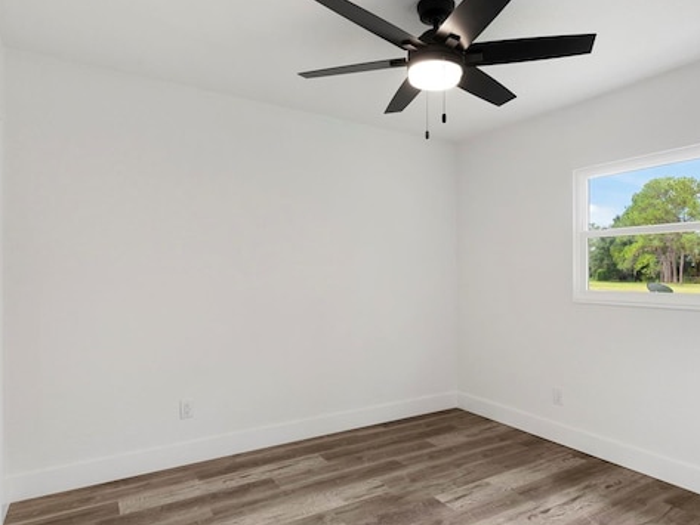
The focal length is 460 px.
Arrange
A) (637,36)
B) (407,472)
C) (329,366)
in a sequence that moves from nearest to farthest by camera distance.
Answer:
(637,36) < (407,472) < (329,366)

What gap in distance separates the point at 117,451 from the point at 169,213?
1.54 meters

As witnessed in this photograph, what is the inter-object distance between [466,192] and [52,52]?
324 cm

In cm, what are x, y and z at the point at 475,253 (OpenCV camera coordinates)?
(117, -8, 420)

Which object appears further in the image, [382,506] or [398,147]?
[398,147]

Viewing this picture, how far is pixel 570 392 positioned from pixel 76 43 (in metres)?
3.89

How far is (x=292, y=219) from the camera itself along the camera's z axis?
3.58m

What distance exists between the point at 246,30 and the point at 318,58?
0.45 m

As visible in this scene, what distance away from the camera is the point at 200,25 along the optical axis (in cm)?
244

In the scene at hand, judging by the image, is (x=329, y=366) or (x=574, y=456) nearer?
(x=574, y=456)

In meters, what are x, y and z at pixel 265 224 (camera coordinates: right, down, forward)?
(-0.62, -0.28, 3.46)

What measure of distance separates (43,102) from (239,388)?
214 centimetres

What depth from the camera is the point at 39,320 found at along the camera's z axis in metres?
2.76

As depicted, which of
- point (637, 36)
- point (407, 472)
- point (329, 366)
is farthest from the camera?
point (329, 366)

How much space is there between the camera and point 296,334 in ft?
11.7

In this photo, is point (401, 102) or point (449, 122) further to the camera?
point (449, 122)

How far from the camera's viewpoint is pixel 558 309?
345cm

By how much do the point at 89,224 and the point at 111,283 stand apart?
0.38 meters

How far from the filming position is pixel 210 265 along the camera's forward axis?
3249mm

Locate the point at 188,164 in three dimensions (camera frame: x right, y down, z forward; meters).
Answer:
(-1.08, -0.65, 3.19)

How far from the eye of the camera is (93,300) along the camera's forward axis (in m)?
2.90

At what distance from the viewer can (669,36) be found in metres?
2.37

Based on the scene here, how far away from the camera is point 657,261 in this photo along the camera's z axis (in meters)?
2.94
